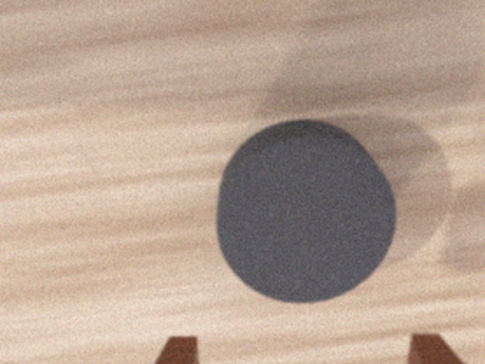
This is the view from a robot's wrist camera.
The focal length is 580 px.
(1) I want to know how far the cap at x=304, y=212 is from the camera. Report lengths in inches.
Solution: About 6.7 inches.
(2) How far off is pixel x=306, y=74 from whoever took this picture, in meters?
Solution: 0.180 meters, roughly.
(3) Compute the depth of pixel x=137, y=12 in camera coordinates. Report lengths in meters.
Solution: Its depth is about 0.175 meters.
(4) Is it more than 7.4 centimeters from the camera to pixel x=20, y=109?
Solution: yes
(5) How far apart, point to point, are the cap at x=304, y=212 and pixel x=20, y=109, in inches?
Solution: ~3.6 inches
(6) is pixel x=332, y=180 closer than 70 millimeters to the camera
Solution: no
